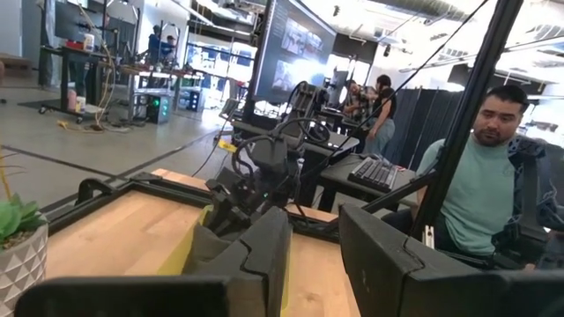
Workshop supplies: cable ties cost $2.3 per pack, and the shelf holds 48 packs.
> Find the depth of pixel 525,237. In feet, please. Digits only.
2.2
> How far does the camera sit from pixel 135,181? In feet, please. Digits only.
2.4
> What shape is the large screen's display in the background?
The large screen is a flat rectangle, seen at an angle.
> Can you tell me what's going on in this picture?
A robot's-eye view across a wooden tabletop shows a black robotic arm, a seated man beside it, and other people and equipment in a busy open workspace.
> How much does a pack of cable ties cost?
A pack of cable ties costs $2.3.
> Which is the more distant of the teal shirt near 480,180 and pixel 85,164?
pixel 85,164
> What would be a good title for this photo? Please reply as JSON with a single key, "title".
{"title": "Robot Arm at Work in a Busy Lab"}
